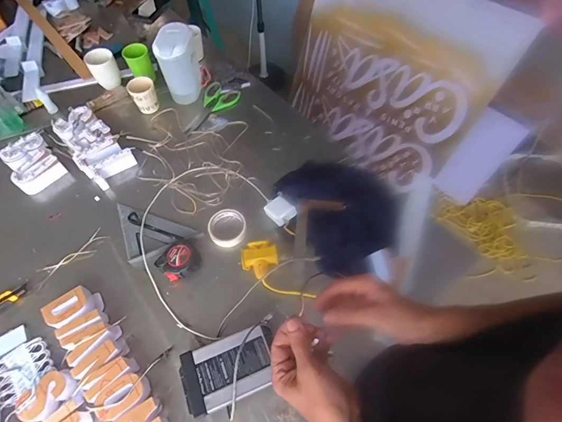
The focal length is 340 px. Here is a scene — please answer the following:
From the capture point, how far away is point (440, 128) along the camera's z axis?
1.509 m

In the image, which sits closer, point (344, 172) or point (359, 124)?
point (344, 172)

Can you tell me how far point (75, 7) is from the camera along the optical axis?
4.478 feet

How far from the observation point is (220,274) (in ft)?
2.540

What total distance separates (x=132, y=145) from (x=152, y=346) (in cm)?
52.8

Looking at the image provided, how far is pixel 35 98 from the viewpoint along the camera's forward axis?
3.392ft

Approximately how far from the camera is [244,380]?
1.950 feet

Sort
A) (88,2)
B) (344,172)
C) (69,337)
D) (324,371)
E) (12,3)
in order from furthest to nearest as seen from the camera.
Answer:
(12,3), (88,2), (344,172), (69,337), (324,371)

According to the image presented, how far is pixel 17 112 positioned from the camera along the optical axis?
97.7cm

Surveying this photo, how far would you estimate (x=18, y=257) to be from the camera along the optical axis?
2.582 ft

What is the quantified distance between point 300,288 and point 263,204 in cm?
23.2

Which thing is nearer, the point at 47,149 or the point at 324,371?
the point at 324,371

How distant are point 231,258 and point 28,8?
4.412ft

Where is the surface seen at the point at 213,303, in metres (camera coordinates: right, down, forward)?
(-0.148, 0.203, 0.739)

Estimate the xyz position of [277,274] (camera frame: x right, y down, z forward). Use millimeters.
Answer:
(-8, 143, 755)

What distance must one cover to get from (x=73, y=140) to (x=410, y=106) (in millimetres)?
1305

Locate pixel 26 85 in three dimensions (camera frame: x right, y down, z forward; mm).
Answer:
(-788, -388, 1042)

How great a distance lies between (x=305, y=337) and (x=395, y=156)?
1433 millimetres

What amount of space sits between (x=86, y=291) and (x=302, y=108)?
168.2 cm

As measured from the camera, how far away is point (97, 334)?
0.662 meters

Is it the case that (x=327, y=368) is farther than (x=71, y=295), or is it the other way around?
(x=71, y=295)

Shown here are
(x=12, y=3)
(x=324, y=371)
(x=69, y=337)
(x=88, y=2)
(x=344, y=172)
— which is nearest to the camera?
(x=324, y=371)

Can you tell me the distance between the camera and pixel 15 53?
3.731 ft
